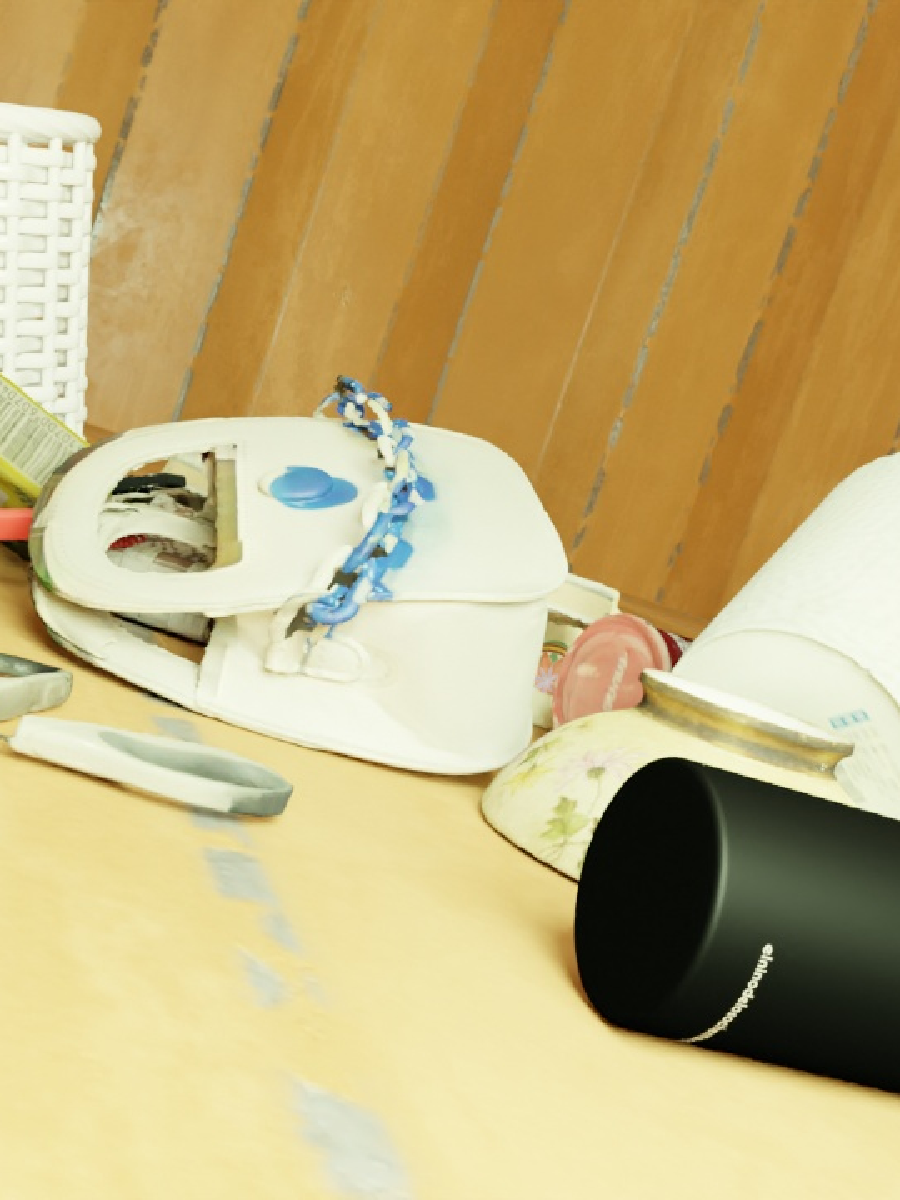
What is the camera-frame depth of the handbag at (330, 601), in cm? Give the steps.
Edges: (31, 574), (569, 574)
Physical span parallel to the image plane ≈ 20.8 cm
Span in pixels = 569 - 31 = 538 px
Focal length ≈ 1530 px
Distance = focal length × physical span / span in pixels = 1530 × 20.8 / 538 = 59.2 cm
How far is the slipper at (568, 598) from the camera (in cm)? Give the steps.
Edges: (167, 470), (621, 610)
Physical span parallel to the image plane ≈ 23.8 cm
Span in pixels = √((621 - 167)² + (610 - 470)²) = 475 px
Distance = focal length × physical span / span in pixels = 1530 × 23.8 / 475 = 76.7 cm
